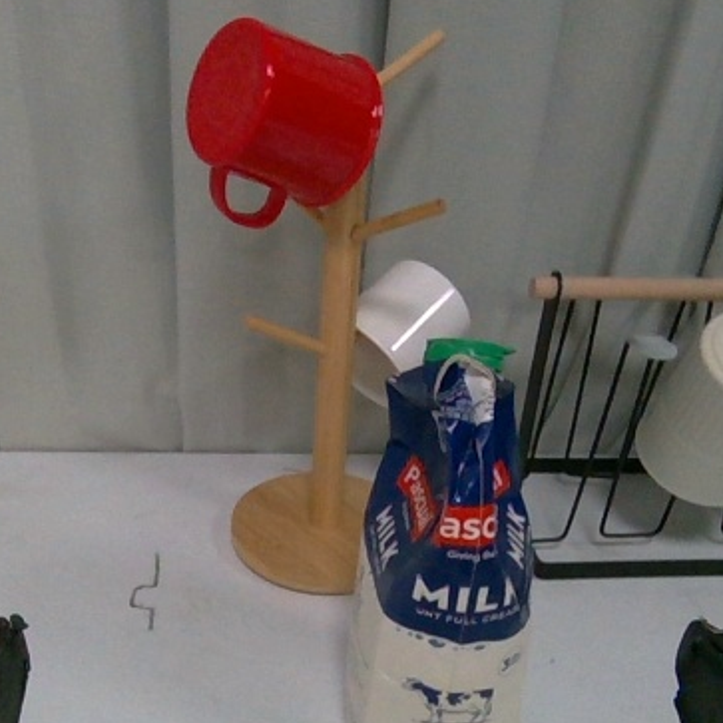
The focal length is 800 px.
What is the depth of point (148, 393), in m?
0.589
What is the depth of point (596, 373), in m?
0.563
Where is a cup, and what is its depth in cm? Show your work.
Position in the image: (285, 112)
Opposite edges: (188, 100), (367, 165)
Span in the image = sqrt((367 - 188)^2 + (165 - 100)^2) = 190 px
Physical span: about 9.0 cm
Depth = focal length * physical span / span in the image = 800 * 9.0 / 190 = 37.9 cm
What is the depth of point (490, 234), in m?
0.513
